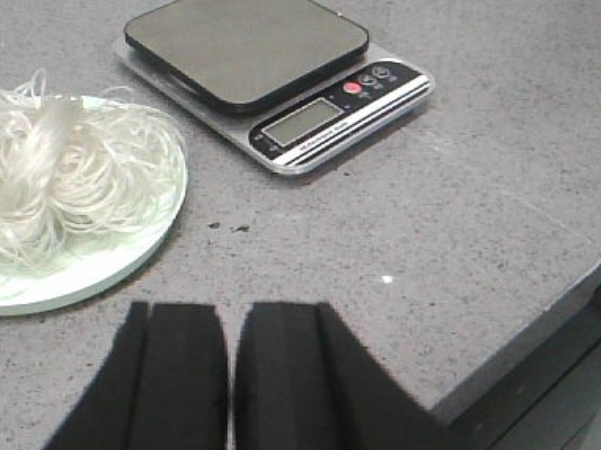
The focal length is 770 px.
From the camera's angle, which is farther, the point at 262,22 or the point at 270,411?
the point at 262,22

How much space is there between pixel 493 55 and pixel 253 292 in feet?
0.97

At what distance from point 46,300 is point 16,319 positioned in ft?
0.09

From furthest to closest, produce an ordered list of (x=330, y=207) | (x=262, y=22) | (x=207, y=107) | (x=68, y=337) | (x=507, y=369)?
(x=262, y=22)
(x=207, y=107)
(x=330, y=207)
(x=507, y=369)
(x=68, y=337)

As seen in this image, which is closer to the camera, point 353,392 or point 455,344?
point 353,392

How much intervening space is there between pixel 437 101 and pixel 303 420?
47.9cm

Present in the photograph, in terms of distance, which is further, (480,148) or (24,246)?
(480,148)

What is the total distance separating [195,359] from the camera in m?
0.10

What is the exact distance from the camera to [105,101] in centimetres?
50.5

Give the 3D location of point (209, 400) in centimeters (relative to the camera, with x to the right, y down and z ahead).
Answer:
(-1.1, 2.1, 9.1)

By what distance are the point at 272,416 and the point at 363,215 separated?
375mm

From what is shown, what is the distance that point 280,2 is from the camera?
0.57m

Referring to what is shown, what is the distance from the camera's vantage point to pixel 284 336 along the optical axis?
109mm

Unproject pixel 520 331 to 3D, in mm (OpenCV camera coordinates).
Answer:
(111, 54, 408)

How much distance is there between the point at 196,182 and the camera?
478 millimetres

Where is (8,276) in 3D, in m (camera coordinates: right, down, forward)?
(-0.156, 0.028, 0.403)

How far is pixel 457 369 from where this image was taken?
389 mm

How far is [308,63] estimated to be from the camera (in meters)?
0.52

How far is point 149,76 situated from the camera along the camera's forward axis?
529mm

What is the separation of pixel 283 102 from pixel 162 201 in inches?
4.48

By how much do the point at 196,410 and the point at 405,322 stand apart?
0.33 metres

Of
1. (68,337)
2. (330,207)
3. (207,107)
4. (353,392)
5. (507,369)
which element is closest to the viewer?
(353,392)

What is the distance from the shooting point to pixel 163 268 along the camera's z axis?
16.83 inches
